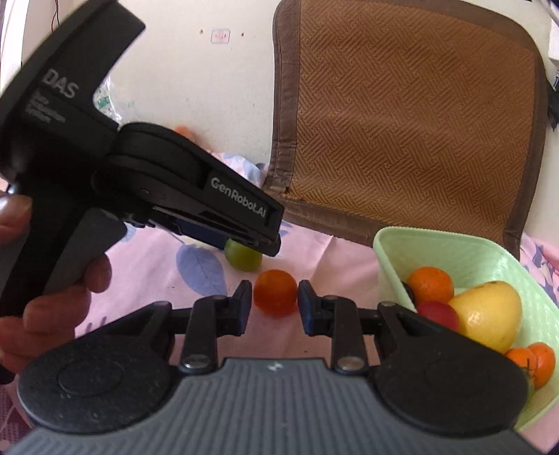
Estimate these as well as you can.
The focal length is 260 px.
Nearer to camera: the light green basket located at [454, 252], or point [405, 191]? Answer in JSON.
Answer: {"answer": "light green basket located at [454, 252]"}
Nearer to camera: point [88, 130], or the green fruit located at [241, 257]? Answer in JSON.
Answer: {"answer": "point [88, 130]"}
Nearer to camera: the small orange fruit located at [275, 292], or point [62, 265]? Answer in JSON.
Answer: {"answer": "point [62, 265]"}
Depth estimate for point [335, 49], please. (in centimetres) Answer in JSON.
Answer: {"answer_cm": 26.3}
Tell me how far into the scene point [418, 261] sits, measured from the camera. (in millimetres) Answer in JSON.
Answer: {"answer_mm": 193}
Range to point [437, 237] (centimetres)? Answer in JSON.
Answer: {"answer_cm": 19.1}
